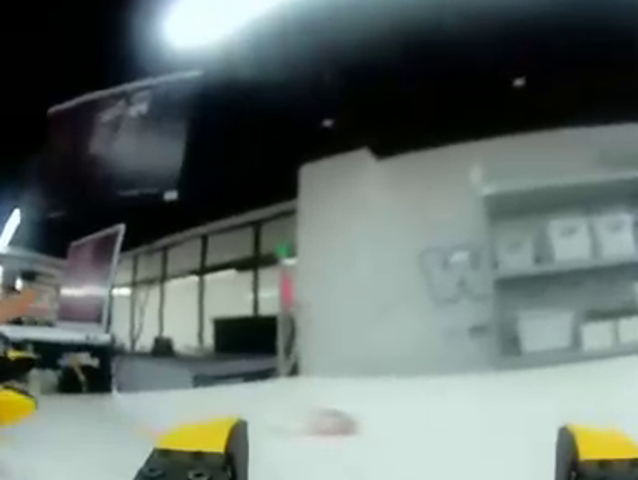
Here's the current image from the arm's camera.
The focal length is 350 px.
camera to the bag at 329,423 distance pls
Use a full sentence.
Answer:
Judging by eye, the bag at 329,423 is 45 centimetres from the camera.
camera to the spot at pixel 186,34 distance pls
Use a full sentence.
Answer:
Judging by eye, the spot at pixel 186,34 is 169 centimetres from the camera.
camera to the spot at pixel 333,300 distance pls
Use a full sentence.
Answer:
Judging by eye, the spot at pixel 333,300 is 300 centimetres from the camera.
